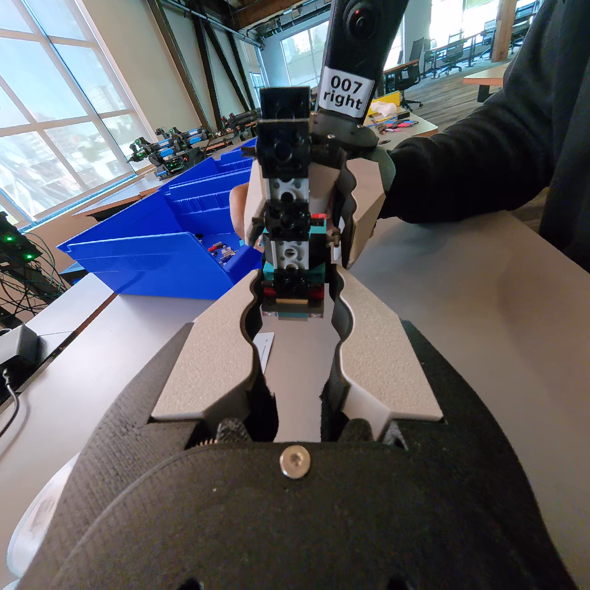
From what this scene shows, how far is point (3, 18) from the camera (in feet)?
7.381

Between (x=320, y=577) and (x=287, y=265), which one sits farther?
(x=287, y=265)

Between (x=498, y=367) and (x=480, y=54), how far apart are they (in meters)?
7.647

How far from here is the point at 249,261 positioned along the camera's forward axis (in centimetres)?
29.7

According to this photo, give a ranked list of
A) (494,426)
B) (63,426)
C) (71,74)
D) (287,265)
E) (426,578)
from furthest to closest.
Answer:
(71,74)
(63,426)
(287,265)
(494,426)
(426,578)

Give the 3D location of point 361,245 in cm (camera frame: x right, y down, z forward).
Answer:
(3.6, -2.7, 13.6)

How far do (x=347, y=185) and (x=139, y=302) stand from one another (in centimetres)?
35.8

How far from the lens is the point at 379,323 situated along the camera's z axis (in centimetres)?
9.2

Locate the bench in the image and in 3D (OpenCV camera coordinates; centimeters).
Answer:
(447, 303), at (13.4, 0.7, 21.9)

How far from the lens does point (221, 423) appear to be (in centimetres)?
6.5

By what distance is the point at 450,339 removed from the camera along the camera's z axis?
19.3 centimetres

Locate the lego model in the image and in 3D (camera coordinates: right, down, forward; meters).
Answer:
[292, 255], at (-0.001, -0.017, 0.109)

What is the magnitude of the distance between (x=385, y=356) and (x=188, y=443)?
0.059m

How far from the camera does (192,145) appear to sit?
265.9 cm

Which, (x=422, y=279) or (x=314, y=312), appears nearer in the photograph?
(x=314, y=312)

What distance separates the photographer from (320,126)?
0.195 metres

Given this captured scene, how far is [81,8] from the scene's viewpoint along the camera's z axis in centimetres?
290.1

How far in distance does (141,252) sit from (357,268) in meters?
0.258

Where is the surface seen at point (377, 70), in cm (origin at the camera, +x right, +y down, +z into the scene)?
(5.8, -15.8, 17.5)
